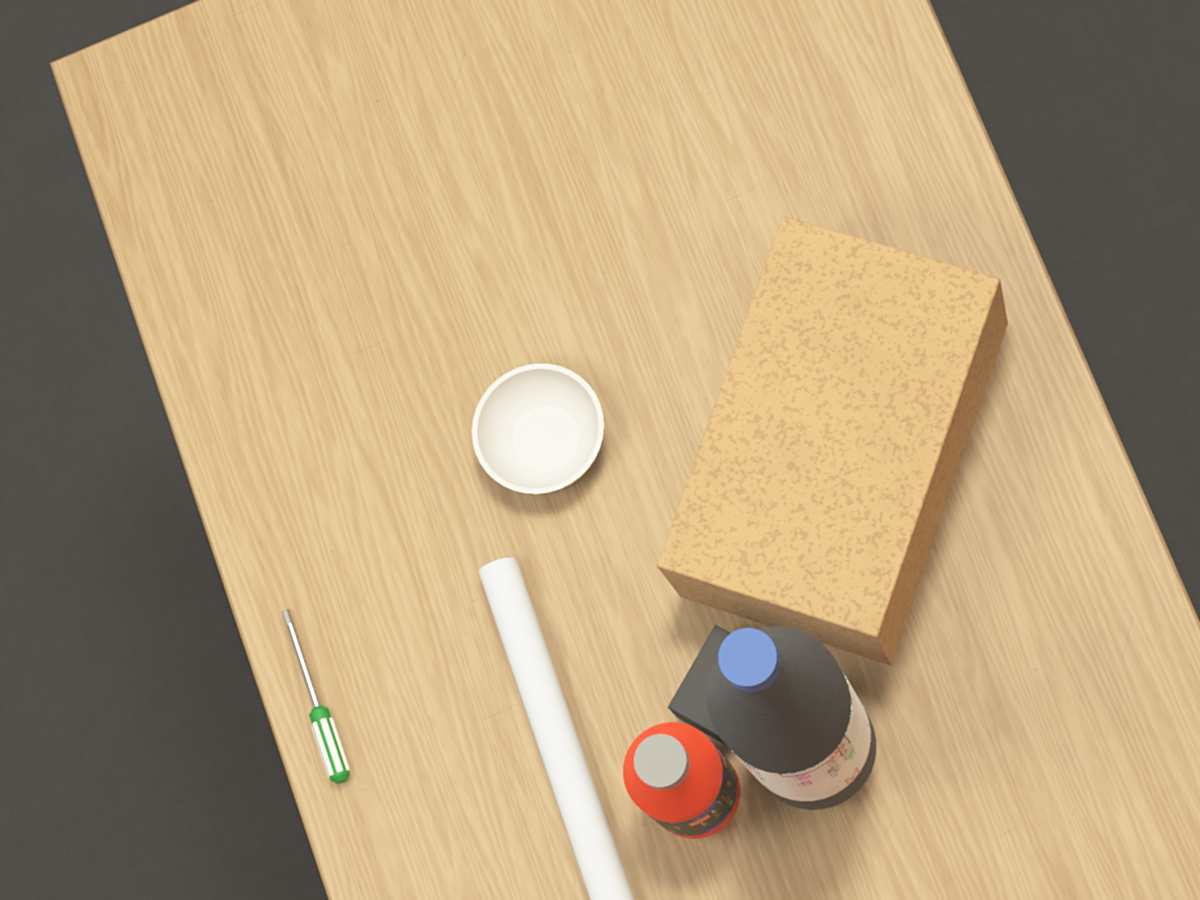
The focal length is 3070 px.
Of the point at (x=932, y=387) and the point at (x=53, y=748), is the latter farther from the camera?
yes
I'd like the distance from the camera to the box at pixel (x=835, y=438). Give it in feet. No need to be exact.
Looks like 6 feet.
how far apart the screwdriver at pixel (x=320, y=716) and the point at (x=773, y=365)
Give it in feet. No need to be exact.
1 foot
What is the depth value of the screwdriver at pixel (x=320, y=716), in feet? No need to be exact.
The depth is 6 feet.
